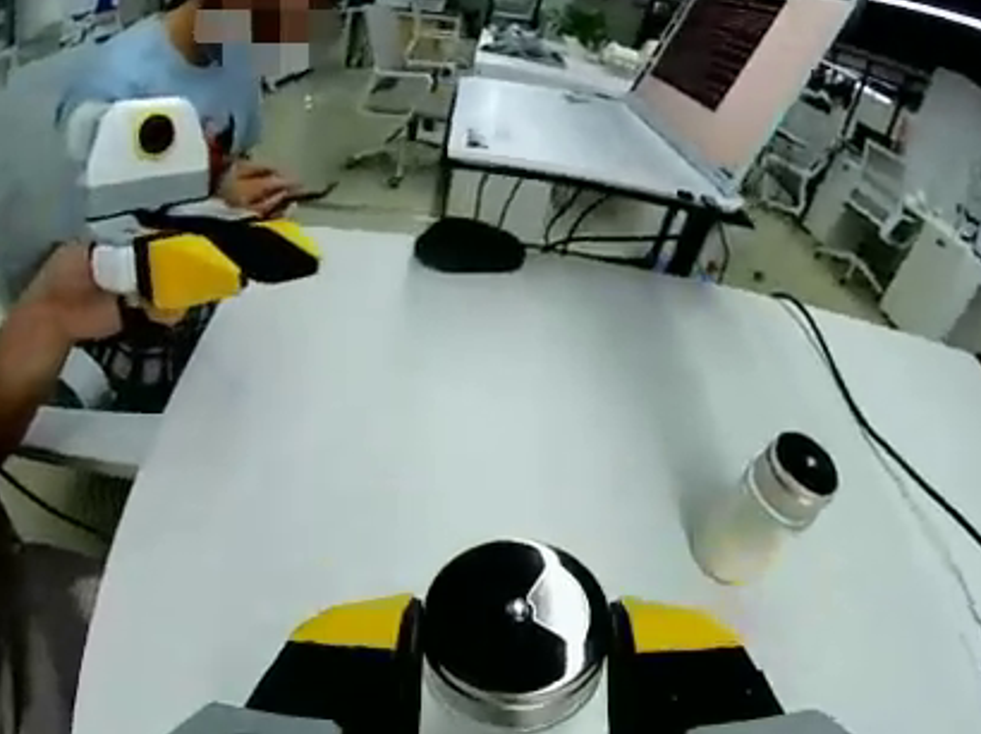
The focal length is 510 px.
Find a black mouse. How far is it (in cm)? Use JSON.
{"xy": [470, 247], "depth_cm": 44.7}
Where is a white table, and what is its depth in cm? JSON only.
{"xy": [474, 424], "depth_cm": 31.4}
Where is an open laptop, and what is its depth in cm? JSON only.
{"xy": [740, 53], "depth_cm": 40.8}
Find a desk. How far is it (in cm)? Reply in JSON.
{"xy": [561, 137], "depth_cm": 44.1}
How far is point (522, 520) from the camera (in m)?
0.27
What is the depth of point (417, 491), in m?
0.27
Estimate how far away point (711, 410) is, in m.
0.38
